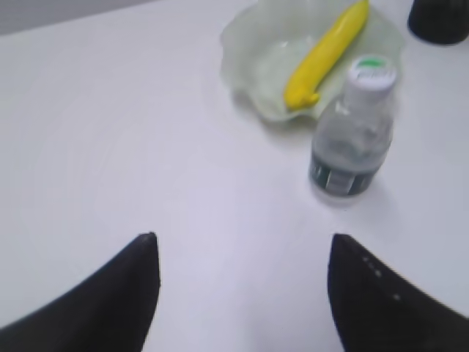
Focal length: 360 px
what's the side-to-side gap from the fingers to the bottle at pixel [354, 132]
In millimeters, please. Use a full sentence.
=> The off-center distance of the bottle at pixel [354, 132] from the gripper centerline is 83 mm right.
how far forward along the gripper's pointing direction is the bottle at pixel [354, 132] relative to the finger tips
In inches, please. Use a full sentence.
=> Along where the gripper points, the separation between its tips and the bottle at pixel [354, 132] is 6.1 in.
